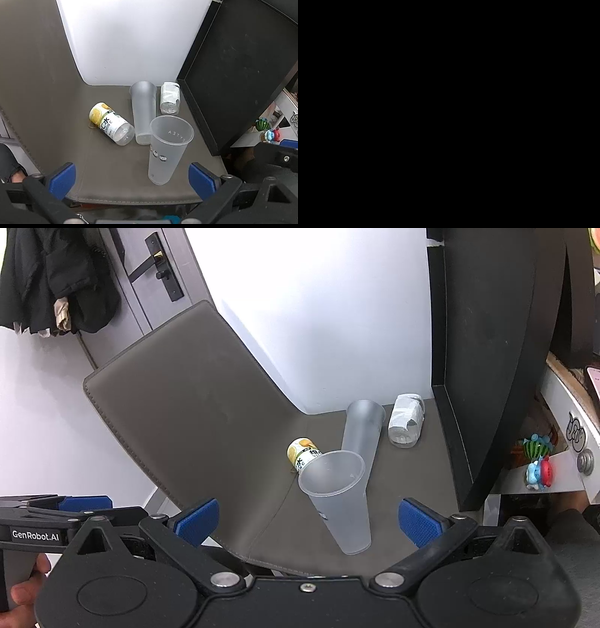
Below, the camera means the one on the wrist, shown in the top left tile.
How long would the yellow-labelled bottle near <111, 123> be if I held it up to a ruler? Roughly is fine. Reply in plain English.
=> Lengthwise, the yellow-labelled bottle near <111, 123> comes in at around 5 inches.
Is the yellow-labelled bottle near <111, 123> nearer the camera than the cup near <168, 149>, or is it the reverse? Reply in plain English.
=> Of the yellow-labelled bottle near <111, 123> and the cup near <168, 149>, the one in front from the camera's view is the cup.
Ignore everything else; how wide is the yellow-labelled bottle near <111, 123>? Roughly is fine. Reply in plain English.
=> Side to side, the width of the yellow-labelled bottle near <111, 123> is about 2 inches.
The black tray near <248, 63> — depth? Roughly is fine. Reply in plain English.
=> The estimated depth of the black tray near <248, 63> from the camera is 17 inches.
what depth is the grey leatherette chair seat near <107, 179> at
Roughly is fine. Reply in plain English.
=> The estimated depth of the grey leatherette chair seat near <107, 179> from the camera is 18 inches.
